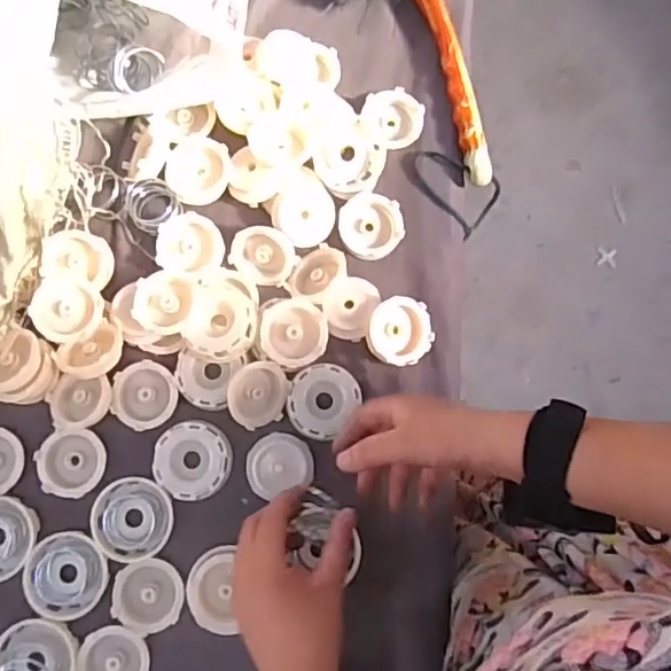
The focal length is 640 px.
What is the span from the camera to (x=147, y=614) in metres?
0.49

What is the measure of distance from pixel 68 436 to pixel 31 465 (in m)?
0.03

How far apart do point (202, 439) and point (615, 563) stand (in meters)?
0.30

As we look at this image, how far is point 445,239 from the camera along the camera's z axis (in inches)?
20.95

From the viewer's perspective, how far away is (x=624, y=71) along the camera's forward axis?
1.13 metres

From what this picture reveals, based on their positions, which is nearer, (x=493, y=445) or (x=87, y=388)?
(x=493, y=445)

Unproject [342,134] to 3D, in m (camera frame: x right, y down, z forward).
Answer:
(0.005, -0.168, 0.524)

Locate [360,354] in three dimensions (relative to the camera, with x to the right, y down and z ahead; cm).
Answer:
(2.0, 1.5, 52.9)

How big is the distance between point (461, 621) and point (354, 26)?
490mm

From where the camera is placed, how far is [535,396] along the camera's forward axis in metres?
1.06

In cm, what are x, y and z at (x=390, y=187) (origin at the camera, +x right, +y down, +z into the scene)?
(4.6, -12.6, 53.5)

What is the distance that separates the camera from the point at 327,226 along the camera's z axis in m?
0.52

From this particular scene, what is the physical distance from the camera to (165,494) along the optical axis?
1.625 feet

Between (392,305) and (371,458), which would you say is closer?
(371,458)

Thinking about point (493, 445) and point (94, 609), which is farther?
point (94, 609)

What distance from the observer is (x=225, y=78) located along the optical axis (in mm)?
495

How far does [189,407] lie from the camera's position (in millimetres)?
517

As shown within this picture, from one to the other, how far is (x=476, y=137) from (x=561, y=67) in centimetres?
76.4

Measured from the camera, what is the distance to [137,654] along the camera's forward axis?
19.06 inches

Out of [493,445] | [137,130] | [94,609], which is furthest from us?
[137,130]

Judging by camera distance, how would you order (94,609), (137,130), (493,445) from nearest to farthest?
(493,445) < (94,609) < (137,130)

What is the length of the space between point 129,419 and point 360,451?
196 millimetres

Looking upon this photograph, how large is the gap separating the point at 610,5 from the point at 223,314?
41.98 inches
